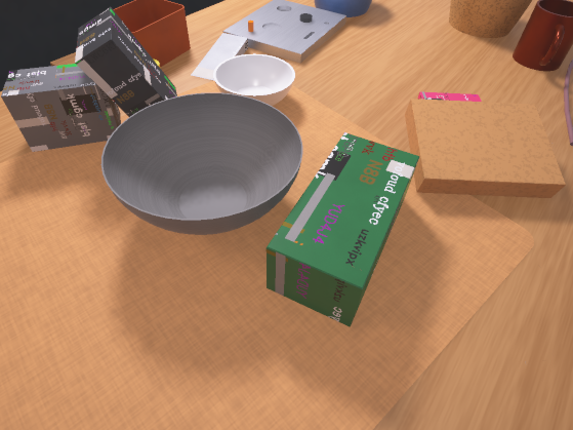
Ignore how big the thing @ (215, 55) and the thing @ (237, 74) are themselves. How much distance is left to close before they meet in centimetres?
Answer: 3.0 centimeters
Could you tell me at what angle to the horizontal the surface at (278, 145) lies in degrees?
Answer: 58°
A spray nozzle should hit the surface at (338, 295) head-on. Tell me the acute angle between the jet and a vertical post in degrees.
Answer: 90°
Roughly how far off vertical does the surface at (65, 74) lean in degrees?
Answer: 90°
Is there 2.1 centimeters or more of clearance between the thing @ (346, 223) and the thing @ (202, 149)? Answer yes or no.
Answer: No
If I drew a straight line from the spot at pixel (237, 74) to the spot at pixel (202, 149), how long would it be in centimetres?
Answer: 16.2 centimeters
